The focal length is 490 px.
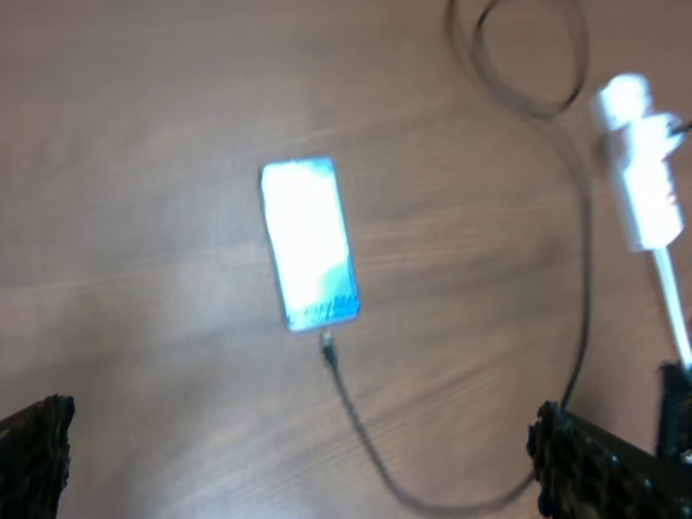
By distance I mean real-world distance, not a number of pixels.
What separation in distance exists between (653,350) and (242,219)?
0.529 meters

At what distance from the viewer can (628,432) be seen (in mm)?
603

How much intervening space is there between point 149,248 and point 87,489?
211 mm

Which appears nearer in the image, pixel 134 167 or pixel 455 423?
pixel 134 167

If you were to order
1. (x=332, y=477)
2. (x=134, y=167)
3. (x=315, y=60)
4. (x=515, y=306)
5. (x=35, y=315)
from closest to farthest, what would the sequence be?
1. (x=35, y=315)
2. (x=134, y=167)
3. (x=332, y=477)
4. (x=315, y=60)
5. (x=515, y=306)

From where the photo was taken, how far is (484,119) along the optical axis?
57.1cm

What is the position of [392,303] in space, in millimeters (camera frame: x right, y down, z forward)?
(47, 45, 509)

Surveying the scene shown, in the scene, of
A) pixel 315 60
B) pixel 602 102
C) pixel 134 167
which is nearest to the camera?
pixel 134 167

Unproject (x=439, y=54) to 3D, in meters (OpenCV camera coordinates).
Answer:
(0.104, -0.232, 0.558)

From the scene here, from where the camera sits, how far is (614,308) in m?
0.614

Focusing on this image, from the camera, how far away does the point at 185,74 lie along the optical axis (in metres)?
0.454

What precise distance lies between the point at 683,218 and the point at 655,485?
0.729 metres

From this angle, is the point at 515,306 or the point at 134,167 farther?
the point at 515,306

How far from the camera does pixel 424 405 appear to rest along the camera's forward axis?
51.1cm

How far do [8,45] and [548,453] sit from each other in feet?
1.657

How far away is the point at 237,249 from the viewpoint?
1.498 ft

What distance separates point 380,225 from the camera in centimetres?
51.2

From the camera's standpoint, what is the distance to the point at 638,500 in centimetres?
7.2

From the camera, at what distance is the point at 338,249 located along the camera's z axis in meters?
0.485

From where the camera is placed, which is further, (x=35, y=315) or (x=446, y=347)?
(x=446, y=347)

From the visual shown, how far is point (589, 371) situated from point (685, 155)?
0.333m

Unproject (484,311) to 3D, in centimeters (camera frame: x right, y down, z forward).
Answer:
(15.0, 5.7, 54.8)

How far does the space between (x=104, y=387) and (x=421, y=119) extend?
1.364 ft
